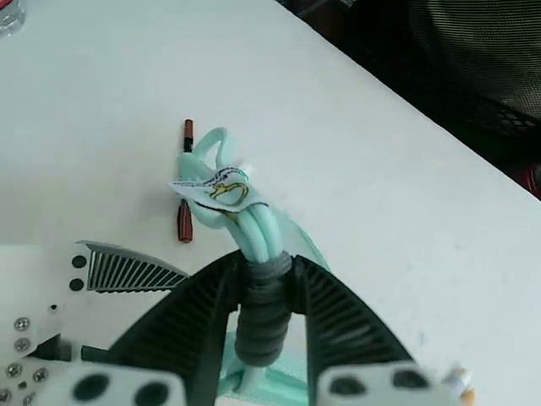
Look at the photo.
### Of pixel [287, 140] and pixel [284, 27], which lies nearer to the camera?
1: pixel [284, 27]
2: pixel [287, 140]
2

### I'd like the distance from the camera to pixel [376, 113].
1: 31.2 cm
2: 48.6 cm
2

### Give me the depth of pixel [384, 169].
1: 45.1 cm
2: 91.0 cm
3: 64.1 cm
4: 129.2 cm
1

### camera to pixel [399, 325] distance pls
1: 37.4 cm
2: 65.6 cm
3: 114.9 cm
4: 201.3 cm
1

### What's the z-distance of pixel [425, 264] from the camera?
1: 5.0 cm
2: 20.4 cm
3: 40.9 cm
4: 10.1 cm
3

### Compute the depth of pixel [421, 210] in camera coordinates.
1: 25.7 cm
2: 43.8 cm
3: 15.1 cm
2

